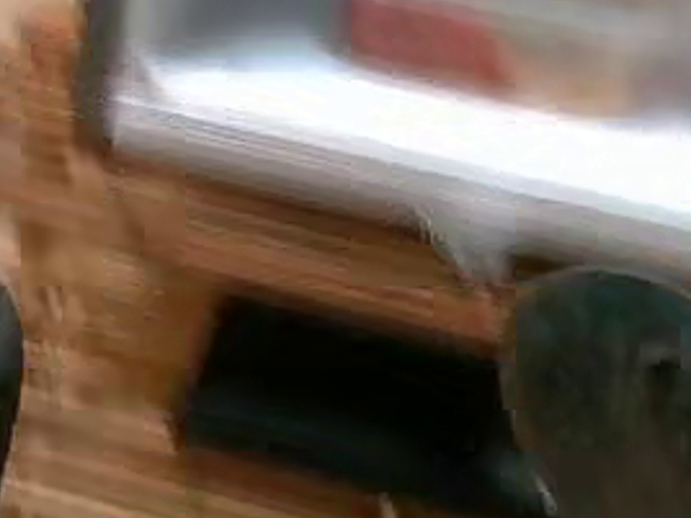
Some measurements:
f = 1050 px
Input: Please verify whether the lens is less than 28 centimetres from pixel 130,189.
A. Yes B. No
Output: B.
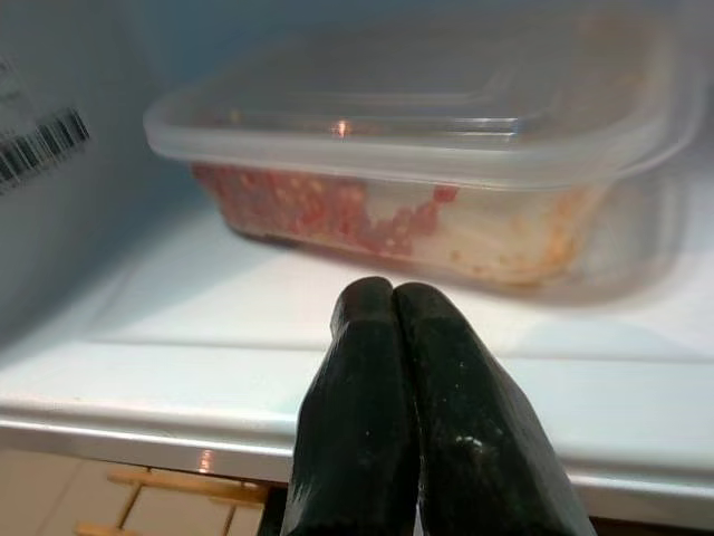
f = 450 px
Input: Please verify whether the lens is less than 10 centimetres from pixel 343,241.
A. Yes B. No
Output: B.
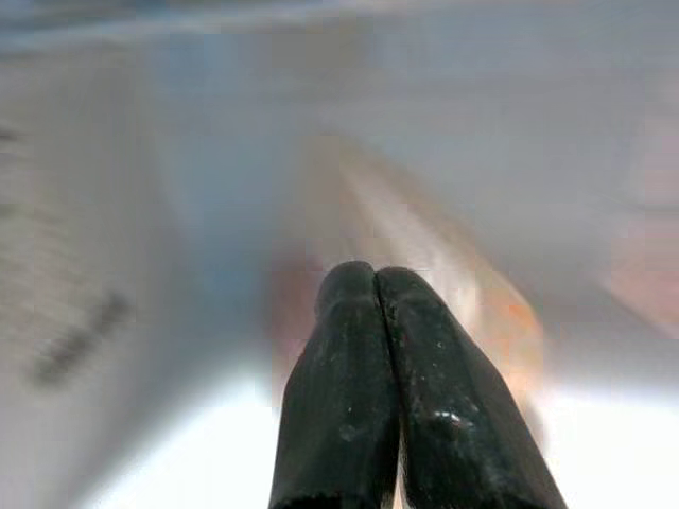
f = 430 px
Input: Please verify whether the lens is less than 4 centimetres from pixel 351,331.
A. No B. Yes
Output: A.
